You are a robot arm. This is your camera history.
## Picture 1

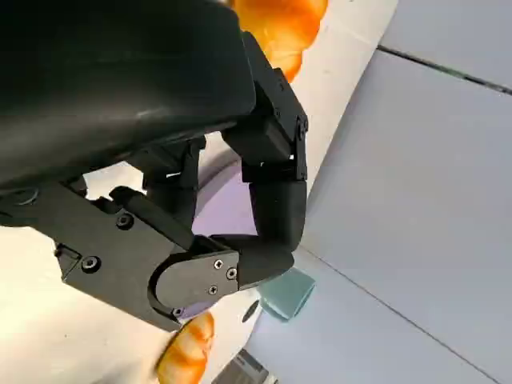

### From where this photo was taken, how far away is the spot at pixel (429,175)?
48.8 centimeters

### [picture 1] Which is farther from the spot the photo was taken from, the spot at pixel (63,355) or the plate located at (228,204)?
the plate located at (228,204)

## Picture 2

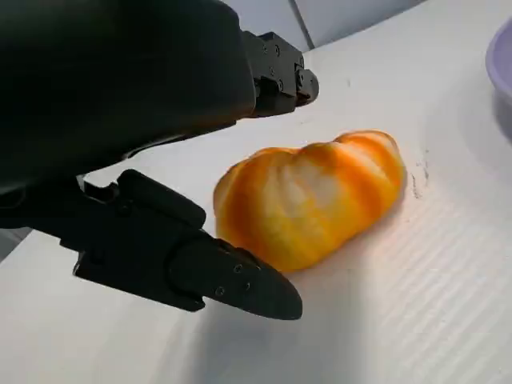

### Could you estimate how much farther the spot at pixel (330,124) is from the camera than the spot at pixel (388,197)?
10.4 centimeters

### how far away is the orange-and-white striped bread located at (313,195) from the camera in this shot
13.8 centimeters

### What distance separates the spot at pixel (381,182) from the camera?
14.5 centimeters

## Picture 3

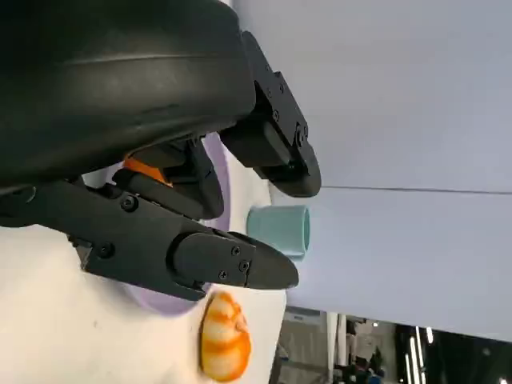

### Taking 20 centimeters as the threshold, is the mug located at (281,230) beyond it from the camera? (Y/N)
Y

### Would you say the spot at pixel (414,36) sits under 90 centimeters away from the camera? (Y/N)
Y

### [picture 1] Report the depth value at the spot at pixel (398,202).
52.4 centimeters

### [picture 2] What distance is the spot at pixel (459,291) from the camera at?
11.2 centimeters

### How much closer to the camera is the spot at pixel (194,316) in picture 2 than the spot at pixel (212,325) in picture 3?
20.4 centimeters

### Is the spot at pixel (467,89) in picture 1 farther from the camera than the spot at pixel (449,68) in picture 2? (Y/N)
Y

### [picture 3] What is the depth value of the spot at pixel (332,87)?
48.8 centimeters

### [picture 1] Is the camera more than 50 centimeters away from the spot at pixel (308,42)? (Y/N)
N

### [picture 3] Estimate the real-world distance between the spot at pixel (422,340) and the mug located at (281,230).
333.6 centimeters

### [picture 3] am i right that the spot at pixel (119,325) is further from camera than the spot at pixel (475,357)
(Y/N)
N

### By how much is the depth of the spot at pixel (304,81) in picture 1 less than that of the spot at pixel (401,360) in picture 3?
281.0 centimeters

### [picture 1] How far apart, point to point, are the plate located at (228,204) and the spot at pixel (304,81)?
15.9 centimeters

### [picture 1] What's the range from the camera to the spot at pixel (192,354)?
39.6 centimeters

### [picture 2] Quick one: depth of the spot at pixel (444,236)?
13.1 centimeters

